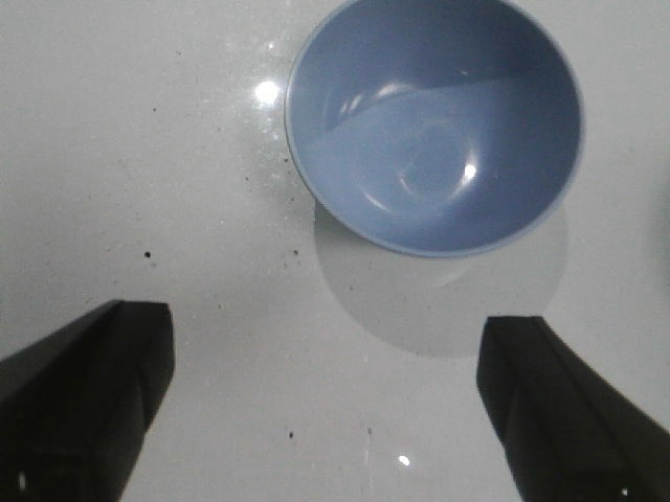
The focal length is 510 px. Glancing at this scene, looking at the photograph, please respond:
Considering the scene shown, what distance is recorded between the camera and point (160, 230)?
0.911 ft

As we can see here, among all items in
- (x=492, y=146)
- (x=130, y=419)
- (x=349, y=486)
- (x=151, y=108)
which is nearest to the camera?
(x=130, y=419)

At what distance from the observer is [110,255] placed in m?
0.274

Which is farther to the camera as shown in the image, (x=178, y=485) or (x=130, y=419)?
(x=178, y=485)

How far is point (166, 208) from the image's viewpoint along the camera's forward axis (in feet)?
0.923

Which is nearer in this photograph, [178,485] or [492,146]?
[178,485]

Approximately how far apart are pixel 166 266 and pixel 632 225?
0.249 meters

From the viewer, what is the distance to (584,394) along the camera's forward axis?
82 mm

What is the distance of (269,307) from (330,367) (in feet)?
0.142

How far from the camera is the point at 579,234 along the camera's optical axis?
27.5cm

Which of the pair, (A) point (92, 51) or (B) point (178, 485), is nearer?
(B) point (178, 485)

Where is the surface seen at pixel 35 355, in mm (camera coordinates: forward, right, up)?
(82, -48, -20)

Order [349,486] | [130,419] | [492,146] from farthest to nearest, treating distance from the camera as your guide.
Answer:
1. [492,146]
2. [349,486]
3. [130,419]

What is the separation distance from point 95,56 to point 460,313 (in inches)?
10.08

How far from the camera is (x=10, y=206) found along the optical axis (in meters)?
0.283

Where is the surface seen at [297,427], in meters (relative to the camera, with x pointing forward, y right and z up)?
(0.251, -0.019, -0.097)

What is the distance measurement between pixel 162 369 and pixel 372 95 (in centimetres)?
22.5

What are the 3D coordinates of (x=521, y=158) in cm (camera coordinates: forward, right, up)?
(25.7, 9.3, 3.5)

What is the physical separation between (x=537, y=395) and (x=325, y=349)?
0.608 ft

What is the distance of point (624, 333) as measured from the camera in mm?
261

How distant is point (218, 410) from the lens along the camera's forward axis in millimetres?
253

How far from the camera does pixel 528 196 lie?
0.782 ft
